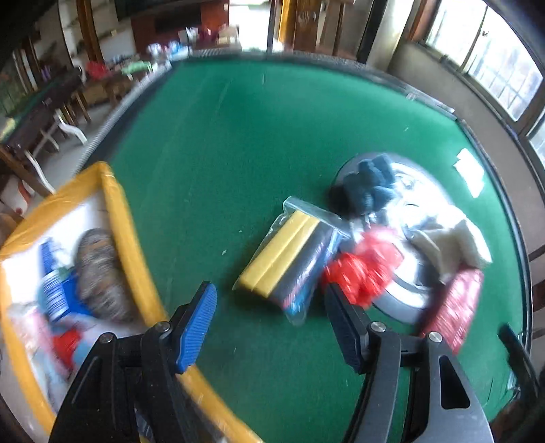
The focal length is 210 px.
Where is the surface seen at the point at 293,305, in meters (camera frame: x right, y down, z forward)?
(0.017, 0.054, 0.147)

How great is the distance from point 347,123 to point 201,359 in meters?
0.352

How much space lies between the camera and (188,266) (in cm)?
17.2

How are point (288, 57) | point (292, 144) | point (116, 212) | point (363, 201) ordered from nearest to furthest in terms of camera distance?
point (116, 212)
point (363, 201)
point (292, 144)
point (288, 57)

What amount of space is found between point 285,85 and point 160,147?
25.3 cm

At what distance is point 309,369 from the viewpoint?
14.4 centimetres

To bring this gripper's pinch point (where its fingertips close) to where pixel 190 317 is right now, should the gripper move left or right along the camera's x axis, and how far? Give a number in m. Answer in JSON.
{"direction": "left", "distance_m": 0.034}

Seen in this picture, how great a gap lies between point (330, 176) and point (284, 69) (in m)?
0.326

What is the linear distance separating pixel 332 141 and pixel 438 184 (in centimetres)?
19.3

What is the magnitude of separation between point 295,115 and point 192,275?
25.8 centimetres

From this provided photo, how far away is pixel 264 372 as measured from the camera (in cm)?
14.0

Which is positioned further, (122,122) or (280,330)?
(122,122)

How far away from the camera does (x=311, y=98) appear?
307mm

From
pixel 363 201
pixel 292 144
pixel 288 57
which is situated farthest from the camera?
pixel 288 57

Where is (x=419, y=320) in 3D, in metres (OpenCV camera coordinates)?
(0.157, 0.094, 0.164)

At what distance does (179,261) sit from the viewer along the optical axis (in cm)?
17.3

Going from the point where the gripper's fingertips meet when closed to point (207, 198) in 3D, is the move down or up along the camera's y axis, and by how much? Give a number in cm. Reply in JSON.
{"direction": "up", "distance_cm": 6.8}

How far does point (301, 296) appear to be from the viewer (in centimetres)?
15.1

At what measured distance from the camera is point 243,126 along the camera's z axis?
25.8 centimetres

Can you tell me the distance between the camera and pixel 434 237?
7.23 inches

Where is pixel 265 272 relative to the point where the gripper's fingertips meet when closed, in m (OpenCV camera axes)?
(-0.003, -0.004, 0.022)

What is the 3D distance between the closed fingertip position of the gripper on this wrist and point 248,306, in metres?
0.046

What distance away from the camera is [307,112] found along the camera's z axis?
0.931 feet

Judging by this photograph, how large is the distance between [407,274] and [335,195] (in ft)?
0.385

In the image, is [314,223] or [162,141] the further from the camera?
[162,141]

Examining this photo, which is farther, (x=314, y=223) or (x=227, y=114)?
(x=227, y=114)

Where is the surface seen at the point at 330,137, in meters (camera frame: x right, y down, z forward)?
(0.084, -0.131, 0.264)
